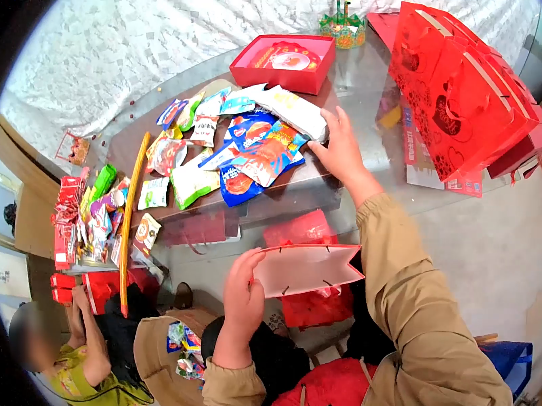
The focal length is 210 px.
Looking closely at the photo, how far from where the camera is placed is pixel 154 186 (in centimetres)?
55.7

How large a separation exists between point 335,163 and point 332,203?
484 mm

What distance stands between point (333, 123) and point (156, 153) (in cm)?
51.8

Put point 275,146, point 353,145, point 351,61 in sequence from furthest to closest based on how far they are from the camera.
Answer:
point 351,61 > point 275,146 > point 353,145

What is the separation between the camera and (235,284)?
1.021 ft

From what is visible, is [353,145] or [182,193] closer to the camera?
[353,145]

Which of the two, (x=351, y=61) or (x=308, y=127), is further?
(x=351, y=61)

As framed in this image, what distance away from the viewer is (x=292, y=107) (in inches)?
17.08

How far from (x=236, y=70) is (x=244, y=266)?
1.805ft

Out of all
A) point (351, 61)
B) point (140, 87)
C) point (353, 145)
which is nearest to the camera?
point (353, 145)

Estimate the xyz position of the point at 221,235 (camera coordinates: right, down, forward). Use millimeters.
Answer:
(-187, 119, 755)

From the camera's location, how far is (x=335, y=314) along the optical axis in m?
0.53

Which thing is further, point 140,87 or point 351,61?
point 351,61

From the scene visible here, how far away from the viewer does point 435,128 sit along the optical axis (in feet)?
1.11

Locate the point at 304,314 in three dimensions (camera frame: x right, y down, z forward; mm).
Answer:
(90, 322, 537)

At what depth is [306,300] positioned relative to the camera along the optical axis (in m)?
0.53

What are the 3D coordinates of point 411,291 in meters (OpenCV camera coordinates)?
(0.190, 0.124, 0.222)

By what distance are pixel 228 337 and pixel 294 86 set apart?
23.89 inches

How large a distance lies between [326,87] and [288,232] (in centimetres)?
45.7

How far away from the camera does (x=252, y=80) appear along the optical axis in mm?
552

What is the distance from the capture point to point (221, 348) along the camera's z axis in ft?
0.94

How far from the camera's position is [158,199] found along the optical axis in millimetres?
538

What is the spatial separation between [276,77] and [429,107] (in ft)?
1.38
